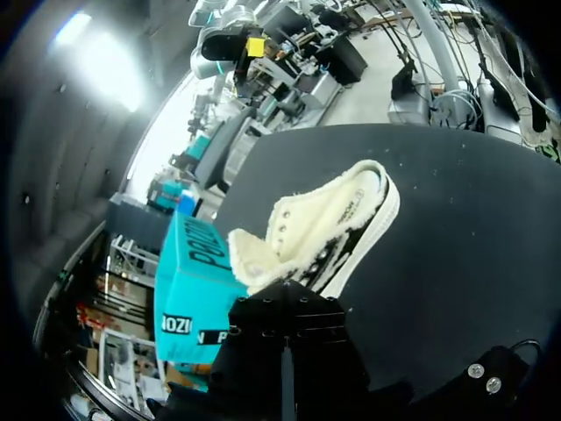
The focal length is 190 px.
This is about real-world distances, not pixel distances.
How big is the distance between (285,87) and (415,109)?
191.0cm

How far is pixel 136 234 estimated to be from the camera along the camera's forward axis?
137.0 cm

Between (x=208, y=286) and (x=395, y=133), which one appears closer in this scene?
(x=395, y=133)

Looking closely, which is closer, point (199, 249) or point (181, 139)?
point (199, 249)

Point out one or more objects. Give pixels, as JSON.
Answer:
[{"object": "shoe", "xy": [330, 227]}]

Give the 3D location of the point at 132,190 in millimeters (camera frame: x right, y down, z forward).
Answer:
(-4813, -773, 4326)

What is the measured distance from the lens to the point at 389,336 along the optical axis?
147 mm

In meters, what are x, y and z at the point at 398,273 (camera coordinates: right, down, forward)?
(0.127, 0.065, 0.173)

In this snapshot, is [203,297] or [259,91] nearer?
[203,297]

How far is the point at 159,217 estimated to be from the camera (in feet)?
4.807

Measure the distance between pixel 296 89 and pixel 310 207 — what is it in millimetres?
1996

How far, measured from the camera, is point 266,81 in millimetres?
3360

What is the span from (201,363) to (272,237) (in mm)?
428

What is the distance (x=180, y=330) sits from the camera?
0.279 meters

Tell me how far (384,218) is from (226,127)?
1873mm

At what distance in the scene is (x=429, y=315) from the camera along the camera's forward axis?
12.6 cm

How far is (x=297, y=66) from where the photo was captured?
5.965 ft

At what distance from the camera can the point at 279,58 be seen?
168.6cm
